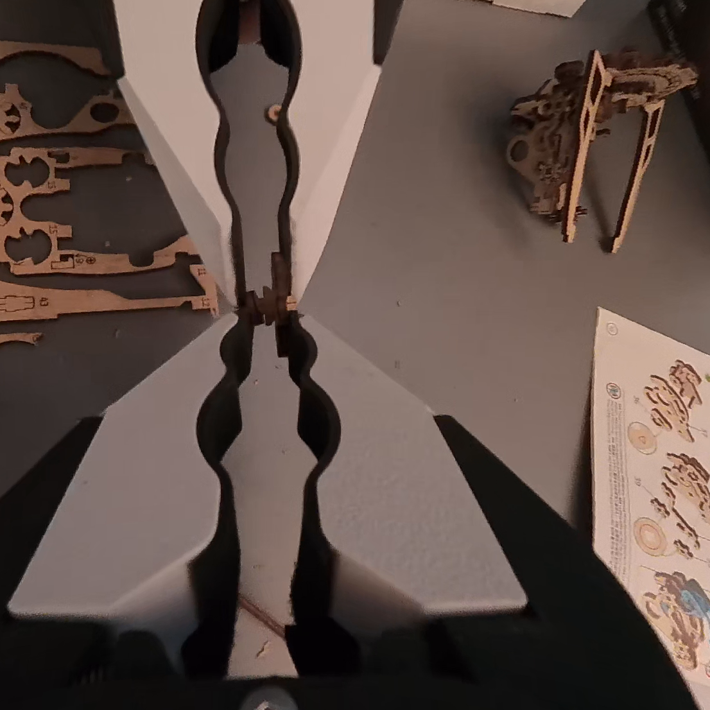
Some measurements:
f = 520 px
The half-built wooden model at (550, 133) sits 11 in from the camera.
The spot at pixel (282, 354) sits 6 in from the camera.
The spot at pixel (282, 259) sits 6 in from the camera.
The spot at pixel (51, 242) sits 7 in from the camera.
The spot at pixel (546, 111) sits 10 in from the camera.
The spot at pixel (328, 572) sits 3 in from the camera.
